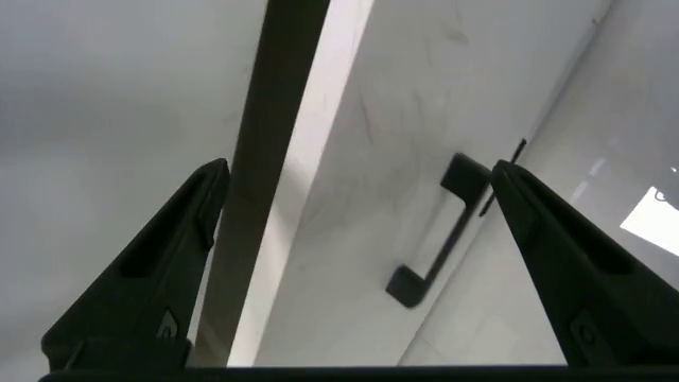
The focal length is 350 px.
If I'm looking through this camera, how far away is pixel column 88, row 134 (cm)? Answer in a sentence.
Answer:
The estimated depth of pixel column 88, row 134 from the camera is 11.7 cm.
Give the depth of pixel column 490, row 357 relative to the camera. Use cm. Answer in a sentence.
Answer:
In this image, the depth of pixel column 490, row 357 is roughly 28.9 cm.
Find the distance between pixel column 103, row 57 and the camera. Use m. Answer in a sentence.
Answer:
The range from the camera to pixel column 103, row 57 is 0.106 m.
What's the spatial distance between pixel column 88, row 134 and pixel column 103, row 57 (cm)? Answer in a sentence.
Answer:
The real-world distance between pixel column 88, row 134 and pixel column 103, row 57 is approximately 2.7 cm.
